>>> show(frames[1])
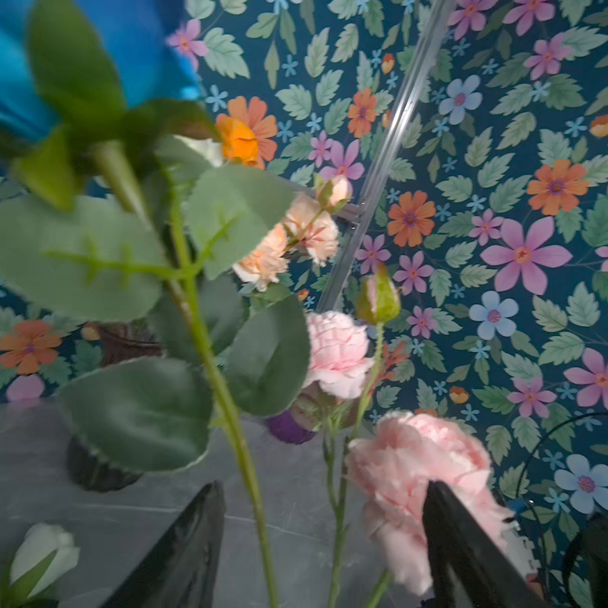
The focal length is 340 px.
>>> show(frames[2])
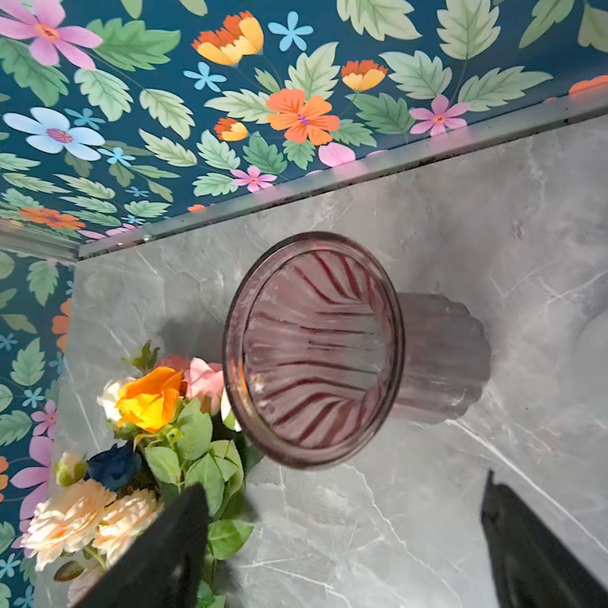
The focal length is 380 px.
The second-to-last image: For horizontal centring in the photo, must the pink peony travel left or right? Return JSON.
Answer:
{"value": "left"}
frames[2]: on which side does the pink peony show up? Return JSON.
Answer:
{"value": "left"}
